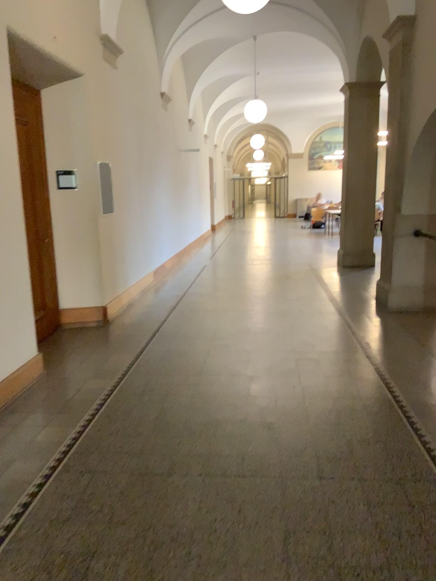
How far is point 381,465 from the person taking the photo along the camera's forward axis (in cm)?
264

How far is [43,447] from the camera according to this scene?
9.53 feet

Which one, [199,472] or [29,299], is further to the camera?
[29,299]

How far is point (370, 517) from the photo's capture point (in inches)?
87.2

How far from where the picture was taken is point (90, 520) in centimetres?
223

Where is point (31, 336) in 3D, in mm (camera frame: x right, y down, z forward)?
(-1407, 393, 3674)

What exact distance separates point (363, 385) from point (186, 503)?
1.86 meters

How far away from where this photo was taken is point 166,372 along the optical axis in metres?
4.02

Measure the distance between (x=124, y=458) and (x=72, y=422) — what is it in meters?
0.68

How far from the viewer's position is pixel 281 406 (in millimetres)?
3359

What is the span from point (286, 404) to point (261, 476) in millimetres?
896

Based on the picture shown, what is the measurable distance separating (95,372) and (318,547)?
2.57 m

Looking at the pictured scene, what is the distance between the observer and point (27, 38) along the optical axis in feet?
12.7

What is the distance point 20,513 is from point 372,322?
375 centimetres

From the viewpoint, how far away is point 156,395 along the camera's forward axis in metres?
3.59

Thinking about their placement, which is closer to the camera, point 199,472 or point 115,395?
point 199,472

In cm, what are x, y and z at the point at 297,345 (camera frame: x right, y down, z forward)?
(75, 57, 454)

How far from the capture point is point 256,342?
182 inches

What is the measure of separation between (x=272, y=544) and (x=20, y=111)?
4.41 m

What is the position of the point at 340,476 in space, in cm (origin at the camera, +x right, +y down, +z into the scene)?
(65, 101, 254)
